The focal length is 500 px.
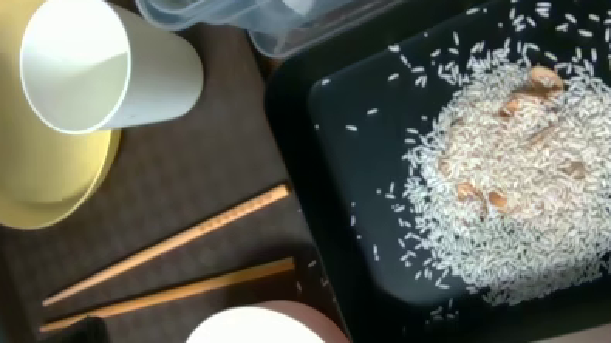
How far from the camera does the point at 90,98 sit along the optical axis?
0.307 metres

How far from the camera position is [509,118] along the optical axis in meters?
0.270

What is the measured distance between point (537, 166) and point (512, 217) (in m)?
0.032

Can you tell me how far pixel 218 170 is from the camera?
35.0 centimetres

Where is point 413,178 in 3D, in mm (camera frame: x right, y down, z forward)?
(65, 4, 296)

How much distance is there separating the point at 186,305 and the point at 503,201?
23.3cm

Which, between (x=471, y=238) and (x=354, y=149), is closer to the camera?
(x=471, y=238)

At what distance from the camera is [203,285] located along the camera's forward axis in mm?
362

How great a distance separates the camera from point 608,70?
0.249 metres

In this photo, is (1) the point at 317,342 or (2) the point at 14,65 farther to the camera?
(2) the point at 14,65

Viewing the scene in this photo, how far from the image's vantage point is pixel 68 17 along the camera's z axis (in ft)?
0.949

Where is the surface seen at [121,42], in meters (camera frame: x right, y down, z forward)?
(-0.105, -0.074, 0.301)

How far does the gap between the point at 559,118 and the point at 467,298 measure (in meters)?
0.116

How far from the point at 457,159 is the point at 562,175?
0.189 ft

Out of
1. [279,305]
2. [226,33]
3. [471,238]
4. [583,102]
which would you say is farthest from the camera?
[226,33]

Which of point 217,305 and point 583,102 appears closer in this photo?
point 583,102

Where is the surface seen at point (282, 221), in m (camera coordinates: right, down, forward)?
(-0.014, 0.033, 0.334)

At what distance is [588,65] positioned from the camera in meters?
0.253

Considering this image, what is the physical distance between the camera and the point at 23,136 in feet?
1.359

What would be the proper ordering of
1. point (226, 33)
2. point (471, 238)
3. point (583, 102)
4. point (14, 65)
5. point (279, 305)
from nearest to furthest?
point (583, 102) < point (471, 238) < point (279, 305) < point (226, 33) < point (14, 65)

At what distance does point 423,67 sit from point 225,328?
19.8cm

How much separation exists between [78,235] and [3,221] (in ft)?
0.186

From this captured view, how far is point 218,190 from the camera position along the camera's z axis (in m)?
0.352
